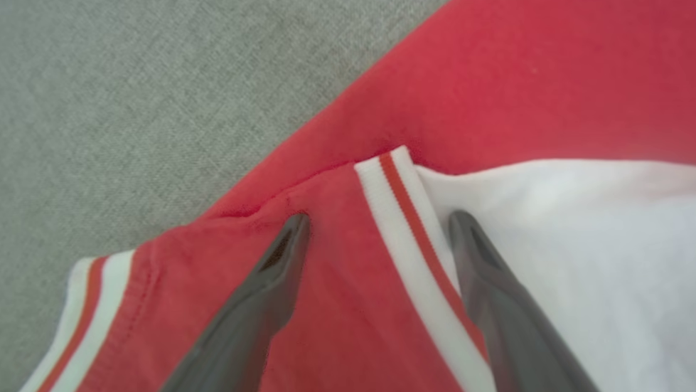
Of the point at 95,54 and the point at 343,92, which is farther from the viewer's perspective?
the point at 95,54

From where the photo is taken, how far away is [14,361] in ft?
0.461

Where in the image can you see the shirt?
[597,50]

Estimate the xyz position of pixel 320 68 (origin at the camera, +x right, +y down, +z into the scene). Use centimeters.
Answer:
(-0.8, -4.0, 11.2)

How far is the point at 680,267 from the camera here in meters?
0.086

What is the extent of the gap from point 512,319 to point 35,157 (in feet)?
0.563

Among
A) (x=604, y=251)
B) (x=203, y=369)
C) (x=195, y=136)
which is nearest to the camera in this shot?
(x=203, y=369)

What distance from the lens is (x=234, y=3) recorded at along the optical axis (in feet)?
0.385

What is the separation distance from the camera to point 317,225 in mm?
107

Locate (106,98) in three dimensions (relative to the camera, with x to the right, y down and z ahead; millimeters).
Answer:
(-86, -35, 128)

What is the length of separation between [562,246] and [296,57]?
9.9cm

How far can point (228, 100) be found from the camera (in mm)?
118

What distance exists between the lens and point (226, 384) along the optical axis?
0.063 m

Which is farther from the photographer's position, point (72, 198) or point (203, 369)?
point (72, 198)

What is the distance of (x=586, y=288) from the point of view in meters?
0.091

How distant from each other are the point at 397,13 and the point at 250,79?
0.167 feet

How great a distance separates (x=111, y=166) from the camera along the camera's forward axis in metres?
0.128

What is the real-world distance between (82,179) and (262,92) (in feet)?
0.251
